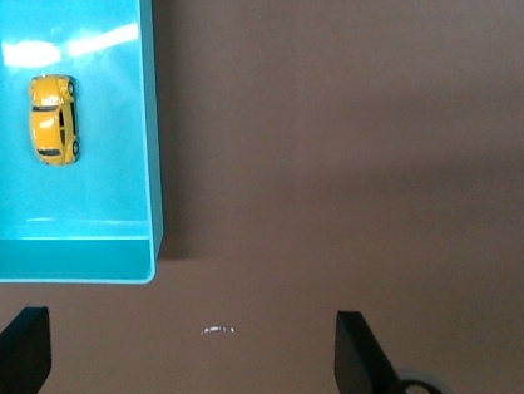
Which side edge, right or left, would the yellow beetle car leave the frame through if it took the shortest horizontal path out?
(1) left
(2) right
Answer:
1
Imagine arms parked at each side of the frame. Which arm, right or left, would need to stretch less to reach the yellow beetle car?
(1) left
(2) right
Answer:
1
